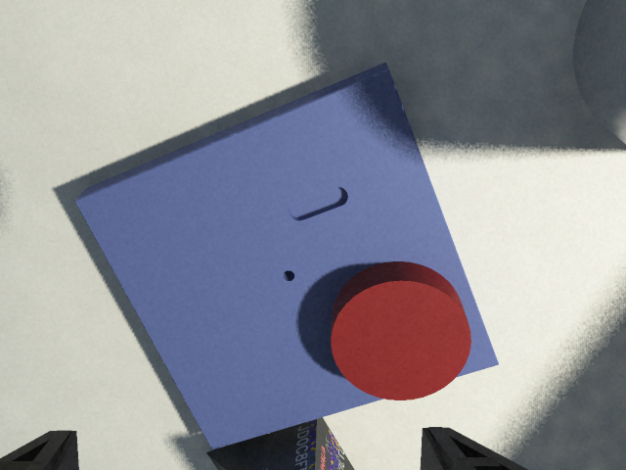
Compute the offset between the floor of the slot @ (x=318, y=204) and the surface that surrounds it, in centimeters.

Around 0.3 cm

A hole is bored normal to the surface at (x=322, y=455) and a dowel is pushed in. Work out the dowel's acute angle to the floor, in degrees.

Around 0 deg

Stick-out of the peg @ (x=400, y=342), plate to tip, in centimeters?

Around 1.8 cm

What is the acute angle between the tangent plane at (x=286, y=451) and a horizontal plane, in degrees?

Around 90 deg

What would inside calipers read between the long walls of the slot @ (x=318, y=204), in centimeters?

Around 0.8 cm

